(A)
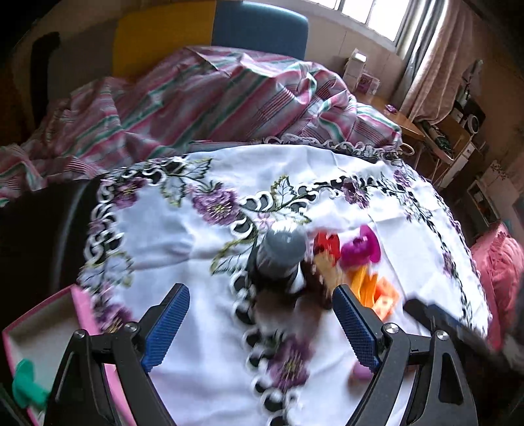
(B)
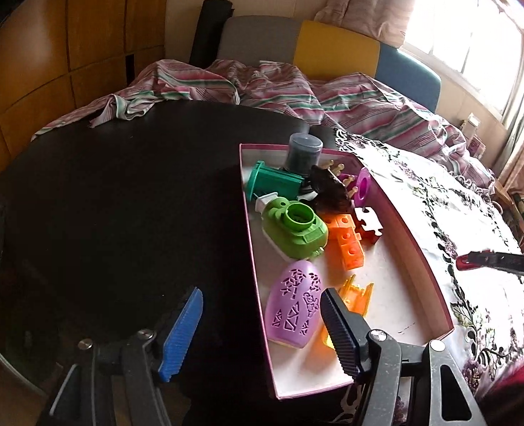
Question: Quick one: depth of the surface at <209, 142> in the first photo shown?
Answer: 379mm

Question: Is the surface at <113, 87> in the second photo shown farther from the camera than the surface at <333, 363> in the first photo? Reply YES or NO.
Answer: YES

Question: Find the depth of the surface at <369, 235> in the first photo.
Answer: 233mm

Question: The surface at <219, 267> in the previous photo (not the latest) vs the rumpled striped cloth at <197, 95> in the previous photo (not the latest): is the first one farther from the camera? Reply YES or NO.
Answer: NO

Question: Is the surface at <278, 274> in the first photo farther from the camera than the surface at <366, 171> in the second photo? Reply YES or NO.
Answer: NO

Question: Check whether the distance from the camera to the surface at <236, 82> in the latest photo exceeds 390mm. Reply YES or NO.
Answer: YES

